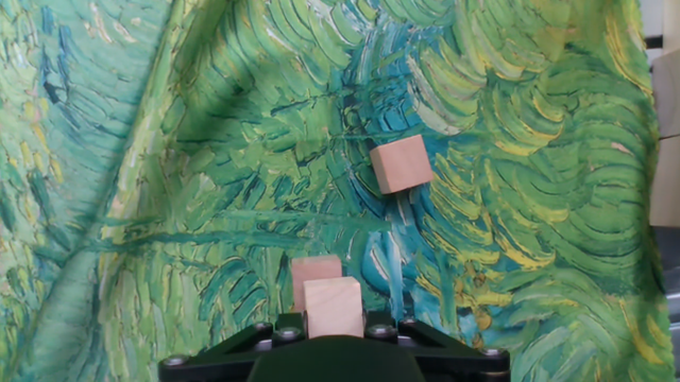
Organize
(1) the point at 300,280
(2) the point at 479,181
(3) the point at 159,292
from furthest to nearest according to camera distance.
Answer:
(2) the point at 479,181, (3) the point at 159,292, (1) the point at 300,280

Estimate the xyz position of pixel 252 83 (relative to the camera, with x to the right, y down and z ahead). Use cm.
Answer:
(-6.0, -6.8, 31.7)

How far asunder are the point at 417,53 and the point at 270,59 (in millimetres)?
100

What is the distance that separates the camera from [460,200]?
1.084 feet

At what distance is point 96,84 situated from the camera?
1.012 feet

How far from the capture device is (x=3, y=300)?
297mm

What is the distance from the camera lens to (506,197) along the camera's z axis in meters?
0.333

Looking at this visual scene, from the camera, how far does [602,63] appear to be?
0.345 meters

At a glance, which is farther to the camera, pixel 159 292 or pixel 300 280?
pixel 159 292

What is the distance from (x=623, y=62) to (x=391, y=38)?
0.553ft

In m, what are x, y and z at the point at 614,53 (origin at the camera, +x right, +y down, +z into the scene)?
(0.194, -0.095, 0.346)

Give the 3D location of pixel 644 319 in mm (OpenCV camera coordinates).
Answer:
(211, 94, 338)

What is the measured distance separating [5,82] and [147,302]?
164 millimetres

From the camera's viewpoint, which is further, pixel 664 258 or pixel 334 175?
pixel 664 258

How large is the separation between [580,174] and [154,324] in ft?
0.997

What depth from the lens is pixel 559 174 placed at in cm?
33.8

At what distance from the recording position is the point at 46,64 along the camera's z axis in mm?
306

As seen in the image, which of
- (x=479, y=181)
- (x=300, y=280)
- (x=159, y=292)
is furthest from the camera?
(x=479, y=181)

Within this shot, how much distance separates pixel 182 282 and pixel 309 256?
0.272 feet

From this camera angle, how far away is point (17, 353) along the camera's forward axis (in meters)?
0.295

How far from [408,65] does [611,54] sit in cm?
14.8

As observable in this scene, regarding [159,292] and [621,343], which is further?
[621,343]

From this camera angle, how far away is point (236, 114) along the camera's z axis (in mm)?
317
